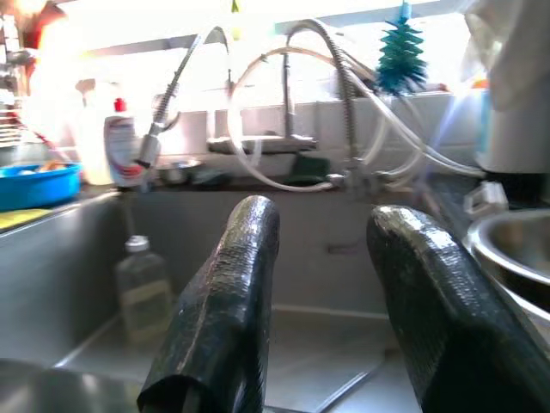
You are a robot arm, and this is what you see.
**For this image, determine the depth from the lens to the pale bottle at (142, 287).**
Close to 56.1 centimeters.

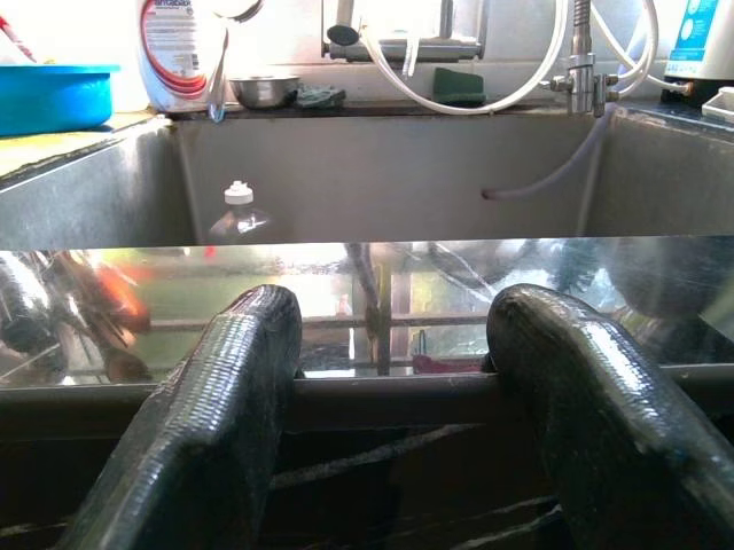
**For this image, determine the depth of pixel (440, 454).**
Close to 10.7 centimeters.

